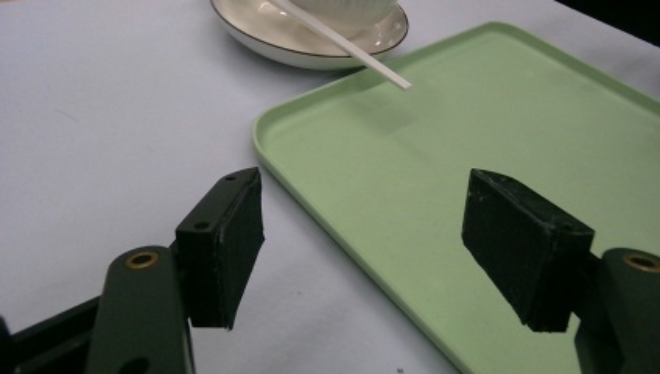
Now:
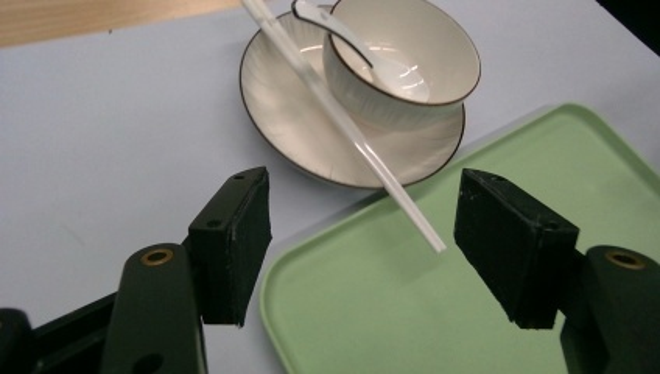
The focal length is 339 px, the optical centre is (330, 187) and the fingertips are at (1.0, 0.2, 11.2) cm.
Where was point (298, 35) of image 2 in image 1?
out of view
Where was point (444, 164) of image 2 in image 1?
[398, 40]
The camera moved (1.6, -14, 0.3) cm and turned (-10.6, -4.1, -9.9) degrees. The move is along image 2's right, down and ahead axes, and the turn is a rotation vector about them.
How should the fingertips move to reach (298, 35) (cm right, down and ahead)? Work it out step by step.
Match in image 1: out of view, so can't triangulate
Depth ~ 29.1 cm
Right of the camera = (x - centre x) * depth / focal length = (298 - 330) * 29.1 / 339 = -2.7 cm
Down from the camera = (y - centre y) * depth / focal length = (35 - 187) * 29.1 / 339 = -13.0 cm
From the fingertips = (right, down, depth) - fingertips = (-2.7, -13.0, 29.1) - (1.0, 0.2, 11.2) = (-3.7, -13.2, 17.9) cm
Would closing now pinch that exact spot? no
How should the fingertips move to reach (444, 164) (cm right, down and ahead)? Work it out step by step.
Match in image 1: (398, 40)
Lens distortion: small
Corrected for the turn = (398, 40) rotated by (10.6, 4.1, 9.9) degrees = (466, -27)
Shift in y = -27 - 164 = -191 px
Pixels from centre = -27 - 187 = -214 px
Depth = (focal length * move down - pixels from centre * move ahead) / shift = (339 * (-14) - (-214) * 0.3) / (-191) = (-4746 - (-64.2)) / (-191) = -4681.8 / (-191) = 24.5 cm
Right of the camera = (x - centre x) * depth / focal length = (444 - 330) * 24.5 / 339 = 8.2 cm
Down from the camera = (y - centre y) * depth / focal length = (164 - 187) * 24.5 / 339 = -1.7 cm
From the fingertips = (right, down, depth) - fingertips = (8.2, -1.7, 24.5) - (1.0, 0.2, 11.2) = (7.2, -1.9, 13.3) cm
Would closing now pinch that exact spot? no
